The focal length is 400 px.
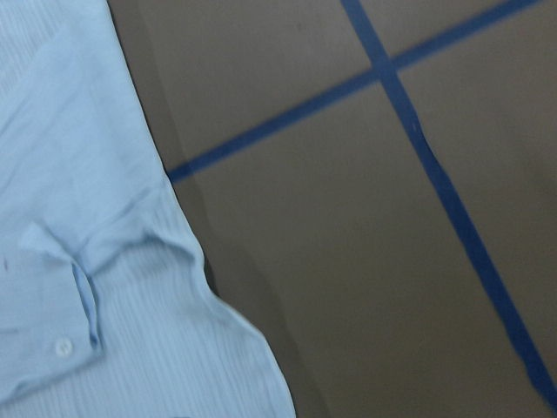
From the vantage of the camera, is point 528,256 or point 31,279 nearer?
point 528,256

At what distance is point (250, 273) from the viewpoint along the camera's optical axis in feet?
0.80

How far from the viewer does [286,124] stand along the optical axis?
0.25m

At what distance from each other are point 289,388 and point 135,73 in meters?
0.23

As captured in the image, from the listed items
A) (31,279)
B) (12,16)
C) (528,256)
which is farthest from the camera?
(12,16)

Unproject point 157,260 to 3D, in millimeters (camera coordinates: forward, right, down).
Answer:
(258, -78, 34)

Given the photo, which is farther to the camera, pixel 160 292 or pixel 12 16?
pixel 12 16

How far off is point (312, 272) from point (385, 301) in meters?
0.04

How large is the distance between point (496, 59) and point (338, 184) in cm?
10.8

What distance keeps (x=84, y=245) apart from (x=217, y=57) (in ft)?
0.50

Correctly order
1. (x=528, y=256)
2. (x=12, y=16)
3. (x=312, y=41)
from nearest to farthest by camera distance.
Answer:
(x=528, y=256) < (x=312, y=41) < (x=12, y=16)

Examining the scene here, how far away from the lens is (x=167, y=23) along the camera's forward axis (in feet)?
0.90

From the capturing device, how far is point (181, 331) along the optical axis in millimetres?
250

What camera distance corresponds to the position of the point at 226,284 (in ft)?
0.81

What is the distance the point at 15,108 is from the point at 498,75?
328 mm

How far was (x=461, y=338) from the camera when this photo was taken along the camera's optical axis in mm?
211

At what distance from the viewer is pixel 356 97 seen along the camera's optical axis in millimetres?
236

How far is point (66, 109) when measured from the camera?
0.29 m

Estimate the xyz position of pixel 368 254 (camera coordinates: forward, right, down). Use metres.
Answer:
(0.227, 0.050, 0.027)

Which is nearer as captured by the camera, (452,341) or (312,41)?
(452,341)

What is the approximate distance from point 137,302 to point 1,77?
20.9cm

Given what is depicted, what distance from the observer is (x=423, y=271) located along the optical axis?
0.22 metres

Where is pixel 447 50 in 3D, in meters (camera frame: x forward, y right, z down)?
(0.225, 0.094, -0.088)
